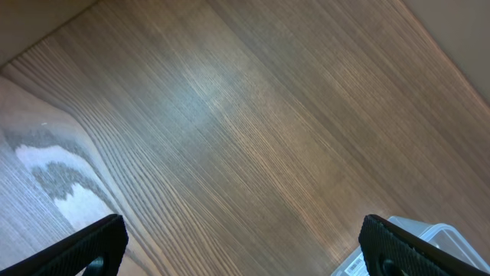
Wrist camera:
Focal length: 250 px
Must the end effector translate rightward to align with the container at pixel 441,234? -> yes
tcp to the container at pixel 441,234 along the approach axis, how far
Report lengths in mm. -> ~160mm
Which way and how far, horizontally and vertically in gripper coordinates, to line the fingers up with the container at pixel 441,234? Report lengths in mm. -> 253mm right, 179mm down
